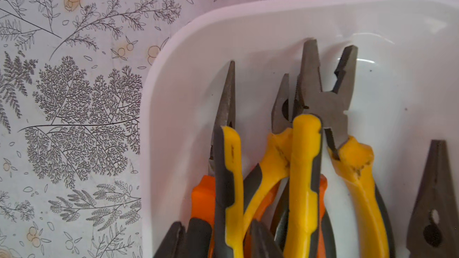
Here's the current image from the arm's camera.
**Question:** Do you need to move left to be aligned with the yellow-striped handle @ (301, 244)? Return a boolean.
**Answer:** false

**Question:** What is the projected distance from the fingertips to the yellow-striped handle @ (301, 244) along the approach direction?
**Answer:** 0.009 meters in the pointing direction.

